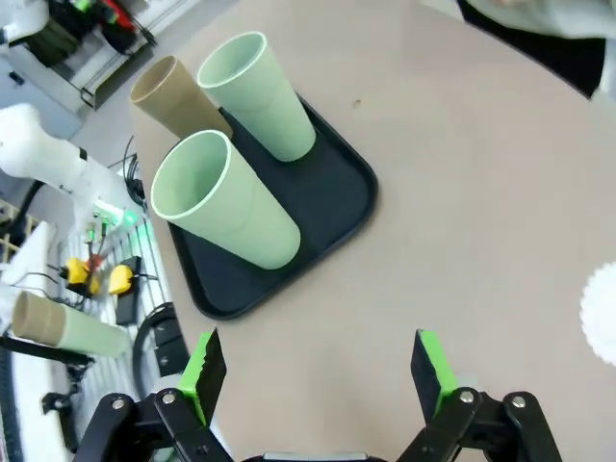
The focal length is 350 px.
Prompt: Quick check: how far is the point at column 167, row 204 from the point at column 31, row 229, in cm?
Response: 339.7 cm.

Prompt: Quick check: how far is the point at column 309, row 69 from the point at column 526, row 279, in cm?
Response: 44.1 cm.

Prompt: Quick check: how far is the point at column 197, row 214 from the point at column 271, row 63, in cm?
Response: 18.1 cm.

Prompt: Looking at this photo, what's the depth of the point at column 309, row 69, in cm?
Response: 51.4 cm.

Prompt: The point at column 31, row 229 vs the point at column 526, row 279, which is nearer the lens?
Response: The point at column 526, row 279.

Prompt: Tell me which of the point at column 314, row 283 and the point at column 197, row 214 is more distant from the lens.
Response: The point at column 314, row 283.

